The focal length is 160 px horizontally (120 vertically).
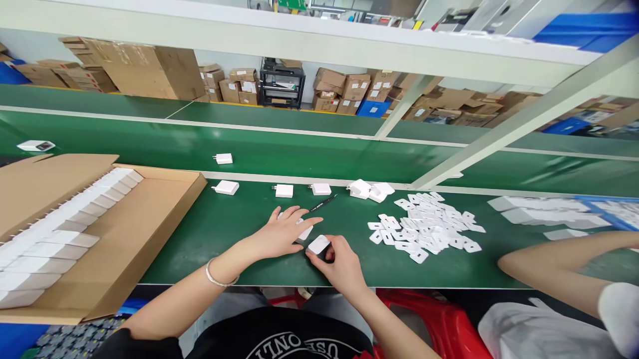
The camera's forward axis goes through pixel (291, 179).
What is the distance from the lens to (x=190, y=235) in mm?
389

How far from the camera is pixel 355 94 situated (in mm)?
2536

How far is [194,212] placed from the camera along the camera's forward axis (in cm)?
43.5

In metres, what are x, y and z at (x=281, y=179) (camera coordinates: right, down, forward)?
(-0.032, -0.002, 0.503)

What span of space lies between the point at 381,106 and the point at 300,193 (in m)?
3.237

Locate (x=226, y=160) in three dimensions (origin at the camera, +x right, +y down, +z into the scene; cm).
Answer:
(-24.2, -10.0, 58.3)

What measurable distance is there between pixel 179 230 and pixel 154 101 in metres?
1.170

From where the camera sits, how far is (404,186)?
0.588 m

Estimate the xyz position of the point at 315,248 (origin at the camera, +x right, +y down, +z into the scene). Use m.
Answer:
(0.052, 0.195, 0.343)

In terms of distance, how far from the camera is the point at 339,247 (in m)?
0.330

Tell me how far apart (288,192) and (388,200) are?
13.29 inches

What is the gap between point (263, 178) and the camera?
1.633 ft

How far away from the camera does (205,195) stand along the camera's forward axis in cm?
48.1

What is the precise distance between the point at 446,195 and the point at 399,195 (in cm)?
20.2

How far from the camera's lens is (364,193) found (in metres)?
0.509

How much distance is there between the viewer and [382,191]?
0.504m

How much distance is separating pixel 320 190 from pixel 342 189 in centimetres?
8.5

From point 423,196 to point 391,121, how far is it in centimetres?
50.3
